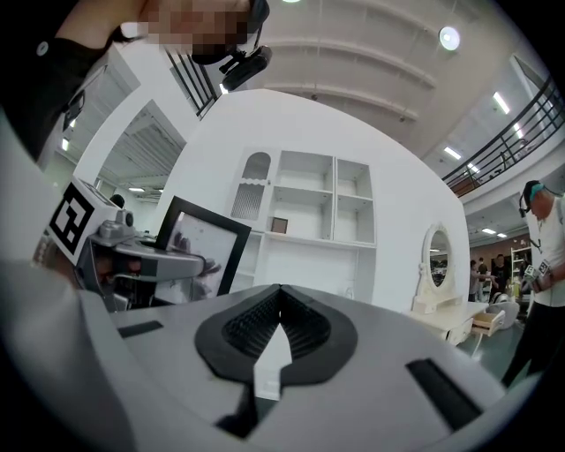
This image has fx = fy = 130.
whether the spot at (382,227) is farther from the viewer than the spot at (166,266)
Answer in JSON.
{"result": true}
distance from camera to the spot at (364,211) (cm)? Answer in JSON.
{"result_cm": 89.2}
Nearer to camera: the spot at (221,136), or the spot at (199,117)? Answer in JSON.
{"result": "spot at (221,136)"}
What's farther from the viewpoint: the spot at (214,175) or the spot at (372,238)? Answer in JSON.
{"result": "spot at (214,175)"}
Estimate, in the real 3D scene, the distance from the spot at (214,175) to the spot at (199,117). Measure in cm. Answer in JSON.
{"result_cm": 141.4}
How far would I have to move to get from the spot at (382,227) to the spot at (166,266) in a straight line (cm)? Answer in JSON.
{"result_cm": 131.4}
